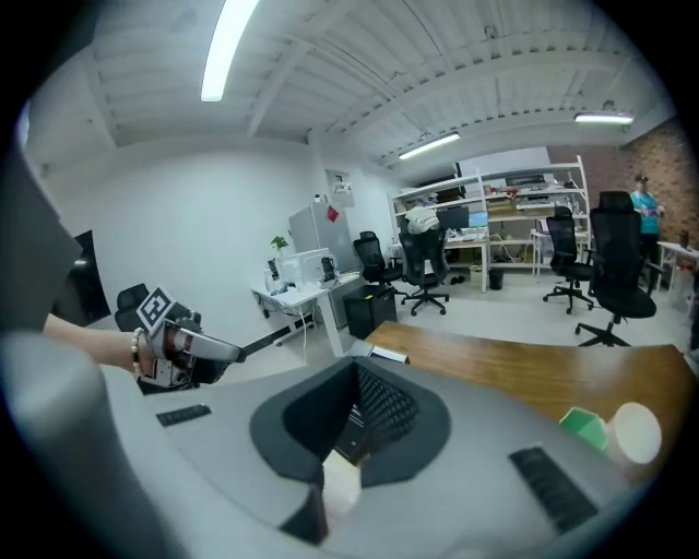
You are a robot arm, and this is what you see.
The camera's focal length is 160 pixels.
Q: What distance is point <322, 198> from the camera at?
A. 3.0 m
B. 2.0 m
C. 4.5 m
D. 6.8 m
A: B
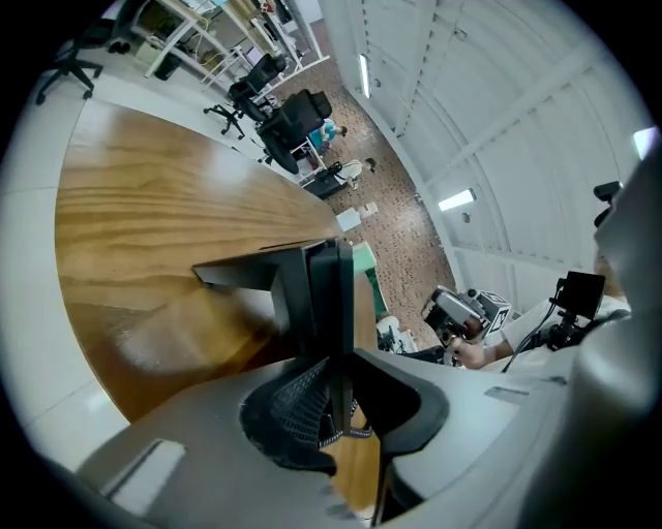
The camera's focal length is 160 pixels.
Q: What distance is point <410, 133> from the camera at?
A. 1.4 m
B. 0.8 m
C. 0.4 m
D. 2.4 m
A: D
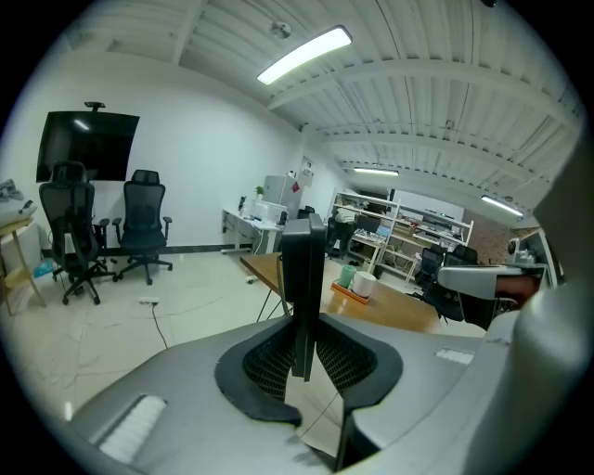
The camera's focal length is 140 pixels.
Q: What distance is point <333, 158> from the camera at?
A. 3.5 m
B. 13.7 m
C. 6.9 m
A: A
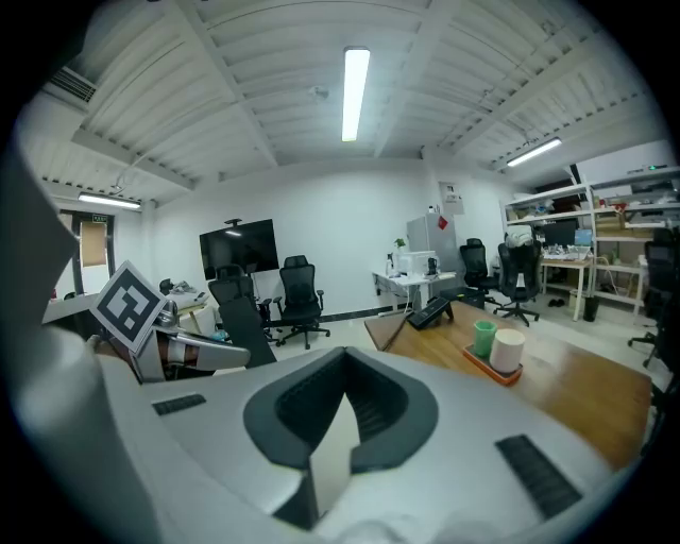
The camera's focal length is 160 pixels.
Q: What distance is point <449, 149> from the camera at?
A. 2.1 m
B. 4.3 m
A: A
